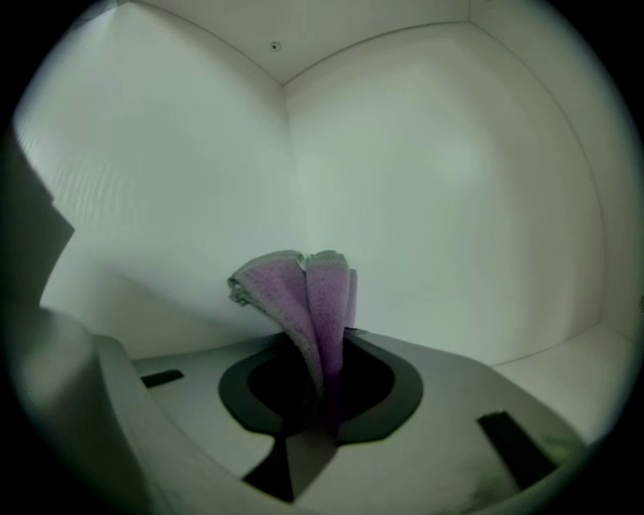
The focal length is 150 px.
What's the camera's distance to the spot at 332,168? Use m.
=> 0.14 meters.
Estimate the camera's range to the spot at 338,130. Use m.
=> 0.13 meters.
How distant is the spot at 338,130 from the spot at 332,168? Use m.
=> 0.04 meters.
